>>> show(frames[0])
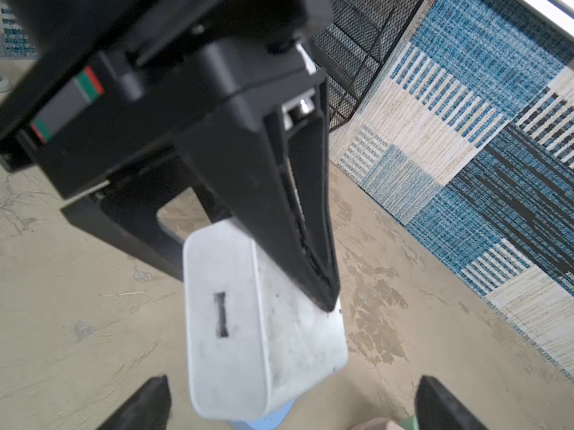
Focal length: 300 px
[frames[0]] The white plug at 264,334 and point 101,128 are 7 cm apart.
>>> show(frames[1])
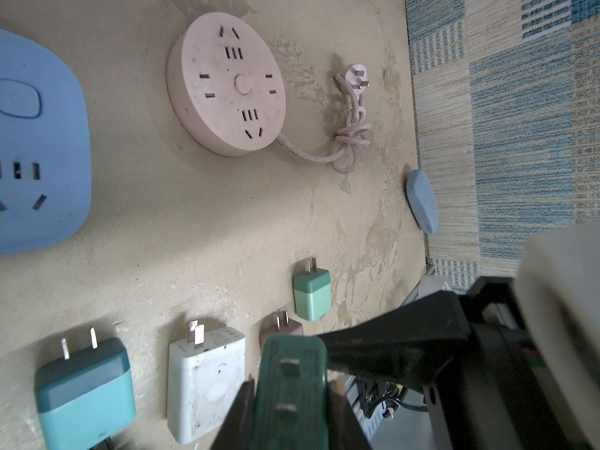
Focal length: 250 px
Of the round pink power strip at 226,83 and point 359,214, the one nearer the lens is the round pink power strip at 226,83.
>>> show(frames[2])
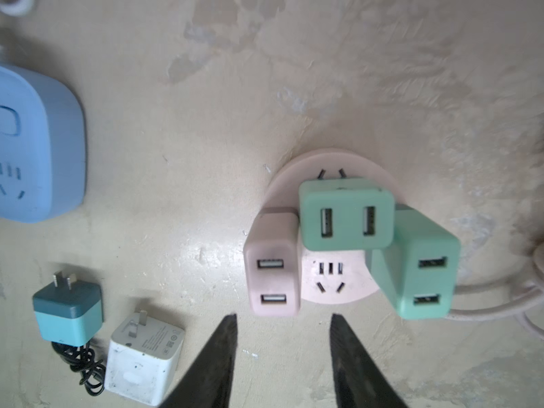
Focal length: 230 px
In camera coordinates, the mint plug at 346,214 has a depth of 10 cm.
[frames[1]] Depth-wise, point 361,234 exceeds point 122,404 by 24 cm.
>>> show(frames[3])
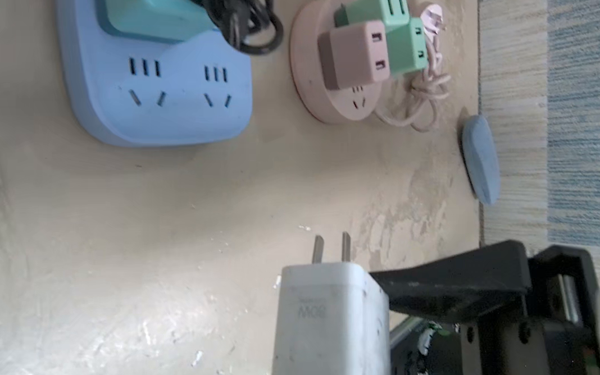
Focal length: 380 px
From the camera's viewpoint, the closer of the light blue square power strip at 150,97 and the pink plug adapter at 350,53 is the light blue square power strip.
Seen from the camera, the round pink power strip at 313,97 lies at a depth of 32 cm.
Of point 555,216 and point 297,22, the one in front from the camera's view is point 297,22.
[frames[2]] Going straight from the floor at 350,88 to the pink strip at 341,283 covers 12 cm.
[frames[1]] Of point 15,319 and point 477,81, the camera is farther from point 477,81.
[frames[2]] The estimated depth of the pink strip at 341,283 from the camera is 16 cm.
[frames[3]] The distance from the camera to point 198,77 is 22 cm.
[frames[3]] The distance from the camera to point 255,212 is 29 cm.
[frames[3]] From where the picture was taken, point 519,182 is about 67 cm away.
